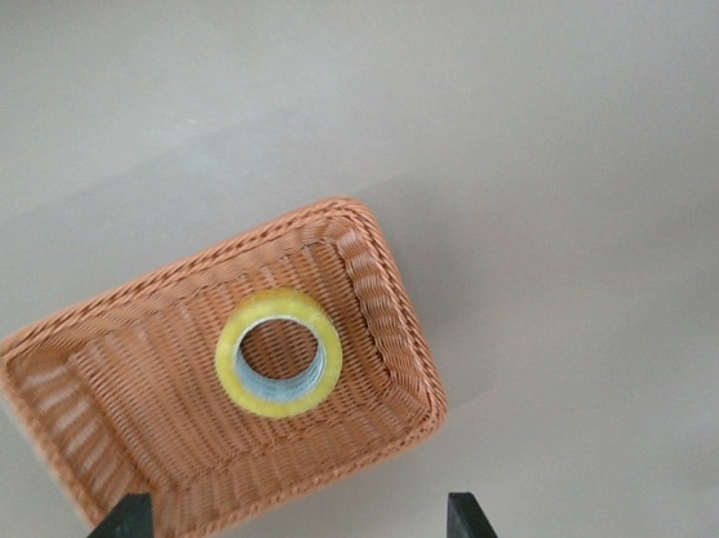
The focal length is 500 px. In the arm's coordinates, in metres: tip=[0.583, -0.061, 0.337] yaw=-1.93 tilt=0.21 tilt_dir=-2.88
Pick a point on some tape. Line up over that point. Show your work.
Tape: at (275, 399)
Going straight down, the gripper lands at: (280, 305)
Offset right in the image ~ -0.008 m
Offset up in the image ~ -0.089 m
Image right, in the arm's axes = (cos(yaw), sin(yaw)) = (cos(-1.93), sin(-1.93)) = (-0.352, -0.936)
Image up, in the arm's axes = (-sin(yaw), cos(yaw)) = (0.936, -0.352)
Move = offset right * image right + offset up * image up = -0.008 * (-0.352, -0.936) + (-0.089) * (0.936, -0.352) = (-0.080, 0.039) m
New position = tip + move = (0.583, -0.061) + (-0.080, 0.039) = (0.503, -0.022) m
Distance to move = sqrt((-0.080)**2 + 0.039**2) = 0.089 m
Already lined up (within 0.02 m)? 0.089 >= 0.02, so no
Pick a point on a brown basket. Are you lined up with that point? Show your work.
Brown basket: at (115, 392)
Going straight down, the gripper lands at: (280, 305)
Offset right in the image ~ -0.163 m
Offset up in the image ~ -0.090 m
Image right, in the arm's axes = (cos(yaw), sin(yaw)) = (cos(-1.93), sin(-1.93)) = (-0.352, -0.936)
Image up, in the arm's axes = (-sin(yaw), cos(yaw)) = (0.936, -0.352)
Move = offset right * image right + offset up * image up = -0.163 * (-0.352, -0.936) + (-0.090) * (0.936, -0.352) = (-0.027, 0.184) m
New position = tip + move = (0.583, -0.061) + (-0.027, 0.184) = (0.556, 0.123) m
Distance to move = sqrt((-0.027)**2 + 0.184**2) = 0.186 m
Lined up (within 0.02 m)? 0.186 >= 0.02, so no
